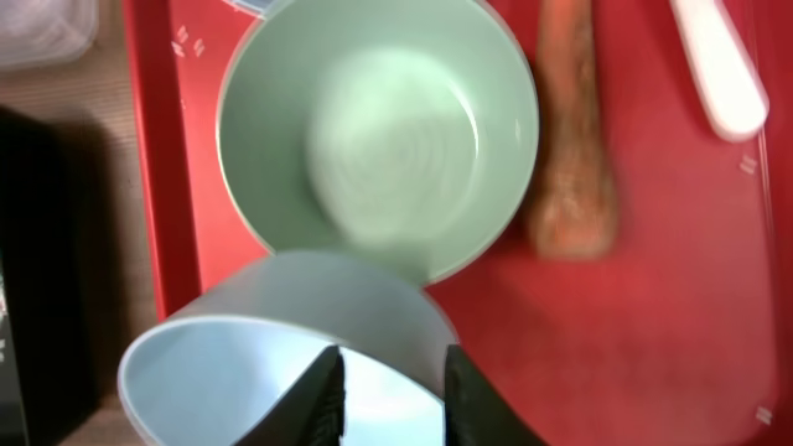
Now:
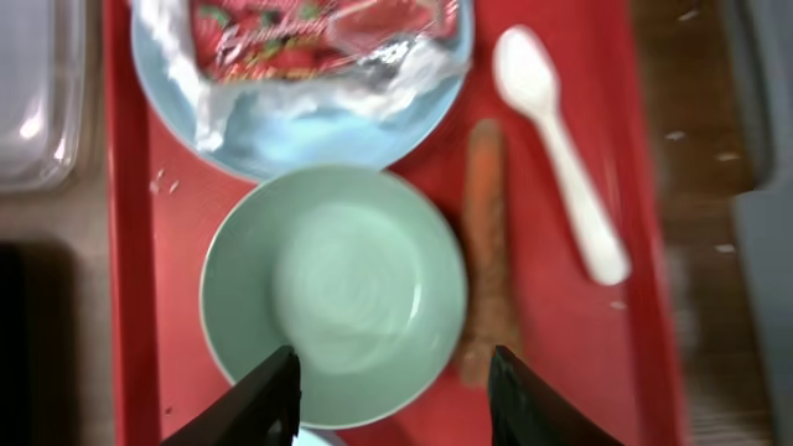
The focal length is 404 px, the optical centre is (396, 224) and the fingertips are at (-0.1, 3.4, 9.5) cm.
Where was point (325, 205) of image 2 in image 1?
[361, 51]
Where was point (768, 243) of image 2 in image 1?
out of view
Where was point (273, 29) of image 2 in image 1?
out of view
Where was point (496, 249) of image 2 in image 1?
[584, 83]
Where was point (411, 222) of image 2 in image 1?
[472, 59]
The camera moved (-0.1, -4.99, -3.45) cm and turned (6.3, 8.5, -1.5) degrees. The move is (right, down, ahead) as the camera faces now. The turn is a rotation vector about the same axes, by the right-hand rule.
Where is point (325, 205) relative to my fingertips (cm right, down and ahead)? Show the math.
In image 1: (361, 51)
Lens distortion: small
Without the rotation = (361, 51) rotated by (-6.3, -8.5, 1.5) degrees = (306, 97)
Shift in y = 97 - 205 = -108 px
Pixels from centre = 97 - 224 = -127 px
Depth = (focal length · move down - pixels from centre · move ahead) / shift = (404 · (-4.99) - (-127) · (-3.45)) / (-108) = (-2015.96 - 438.15) / (-108) = -2454.11 / (-108) = 22.7 cm
Right of the camera = (x - centre x) · depth / focal length = (325 - 396) · 22.7 / 404 = -4.0 cm
Down from the camera = (y - centre y) · depth / focal length = (205 - 224) · 22.7 / 404 = -1.1 cm
Offset = (right, down, depth) - fingertips = (-4.0, -1.1, 22.7) - (-0.1, 3.4, 9.5) = (-3.9, -4.5, 13.2) cm
Would closing now pinch that exact spot? no
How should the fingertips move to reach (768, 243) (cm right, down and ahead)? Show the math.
In image 1: out of view, so can't triangulate
Depth by eye ≈ 22.7 cm
Right of the camera ≈ 21.2 cm
Down from the camera ≈ 1.1 cm
Offset = (right, down, depth) - fingertips = (21.2, 1.1, 22.7) - (-0.1, 3.4, 9.5) = (21.3, -2.3, 13.2) cm
Would closing now pinch that exact spot? no
